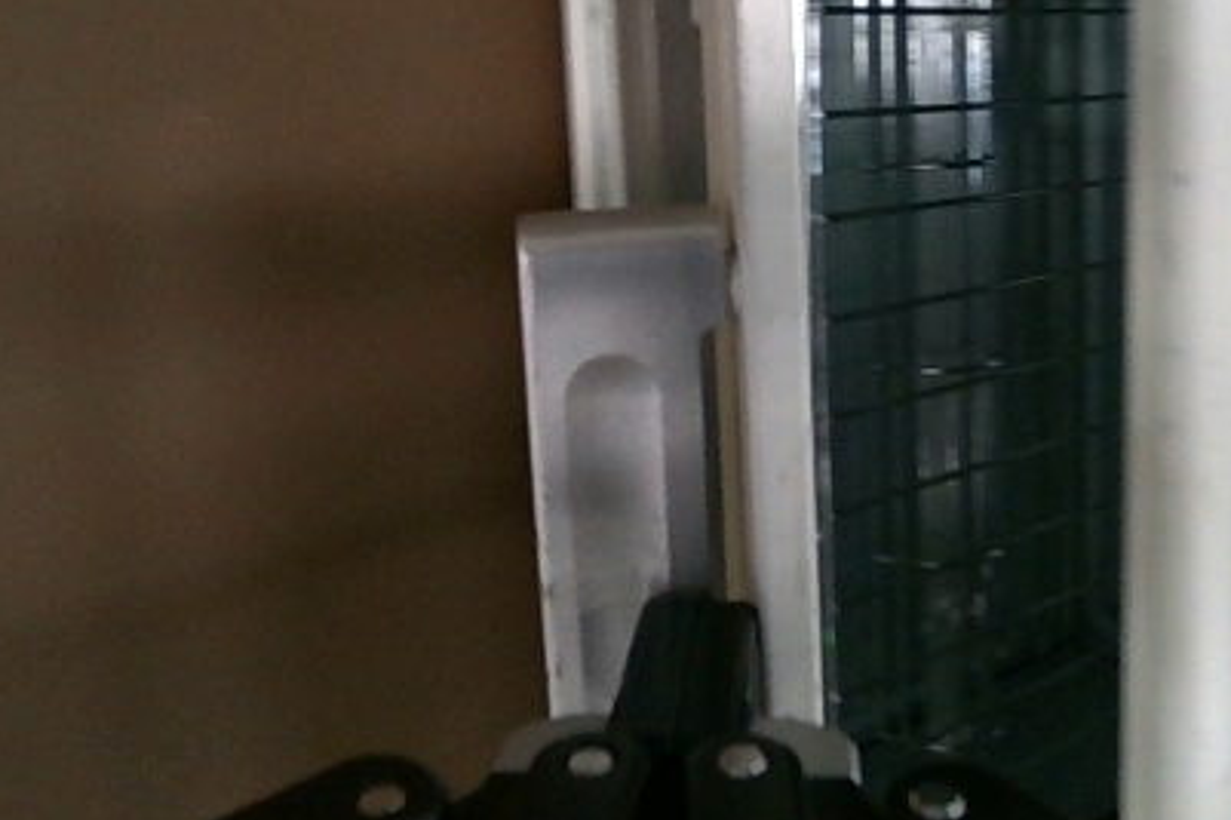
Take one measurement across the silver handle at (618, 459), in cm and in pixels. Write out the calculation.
Actual size ≈ 2.4 cm
Opposite edges: (533, 465), (711, 454)
Apparent size = √((711 - 533)² + (465 - 454)²) = 178 px
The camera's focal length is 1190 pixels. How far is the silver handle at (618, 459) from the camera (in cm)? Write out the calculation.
Depth = focal length · actual size / apparent size = 1190 · 2.4 / 178 = 16.0 cm
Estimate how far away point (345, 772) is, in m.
0.102
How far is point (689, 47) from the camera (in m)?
0.218
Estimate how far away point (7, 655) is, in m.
0.254
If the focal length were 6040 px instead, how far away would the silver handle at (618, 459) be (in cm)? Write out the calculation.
Depth = focal length · actual size / apparent size = 6040 · 2.4 / 178 = 81.4 cm
